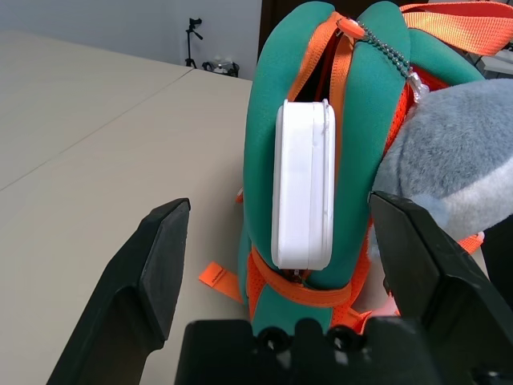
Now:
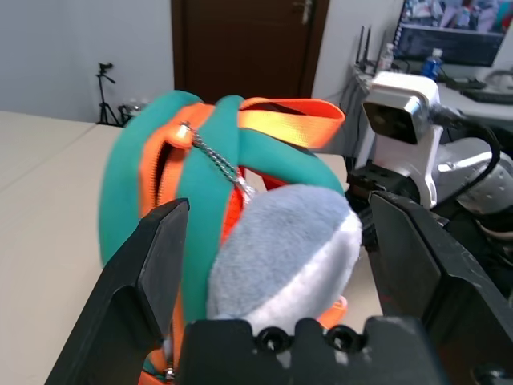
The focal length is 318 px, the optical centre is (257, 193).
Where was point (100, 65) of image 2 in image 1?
[190, 20]
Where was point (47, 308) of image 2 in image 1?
hidden
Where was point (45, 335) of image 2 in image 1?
hidden
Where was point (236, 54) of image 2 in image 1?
hidden
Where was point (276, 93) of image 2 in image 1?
hidden
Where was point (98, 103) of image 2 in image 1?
[184, 59]
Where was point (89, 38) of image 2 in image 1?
out of view
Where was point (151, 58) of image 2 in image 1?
[240, 14]
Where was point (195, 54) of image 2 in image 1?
[284, 11]
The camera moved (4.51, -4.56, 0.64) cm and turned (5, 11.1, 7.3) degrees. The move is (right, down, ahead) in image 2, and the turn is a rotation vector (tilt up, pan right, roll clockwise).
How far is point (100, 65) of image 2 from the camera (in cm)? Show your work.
Match in image 1: (190, 20)
Lens distortion: small
With the camera's turn undone = (190, 20) rotated by (-5, -11.1, -7.3) degrees = (106, 58)
Shift in y = 58 − 65 = -7 px, too small to triangulate
Estimated depth ≈ 213.1 cm
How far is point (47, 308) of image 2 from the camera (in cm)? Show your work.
Match in image 1: hidden, so can't triangulate
Estimated depth ≈ 34.1 cm
